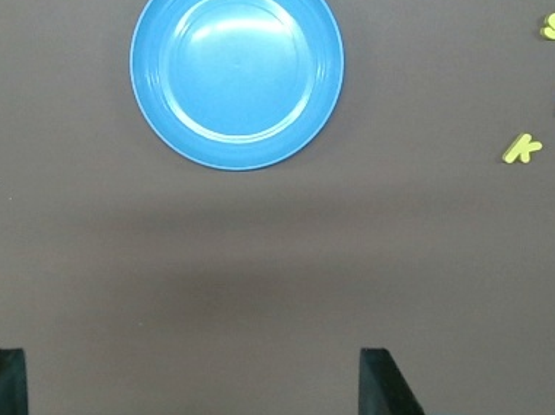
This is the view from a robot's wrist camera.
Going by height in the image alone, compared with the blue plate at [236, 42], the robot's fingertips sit lower.
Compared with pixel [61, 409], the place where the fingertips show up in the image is higher.
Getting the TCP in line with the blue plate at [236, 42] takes 1.6 cm to the right and 12.8 cm up.
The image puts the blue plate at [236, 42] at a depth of 53.5 cm.
